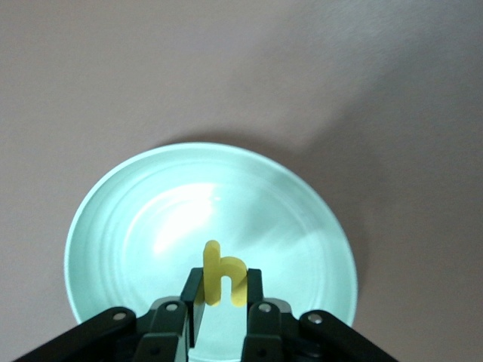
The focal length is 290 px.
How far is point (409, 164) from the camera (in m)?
0.192
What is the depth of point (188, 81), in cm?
19.7
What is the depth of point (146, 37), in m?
0.194
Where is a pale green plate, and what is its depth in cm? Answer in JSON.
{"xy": [143, 225], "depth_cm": 21.6}
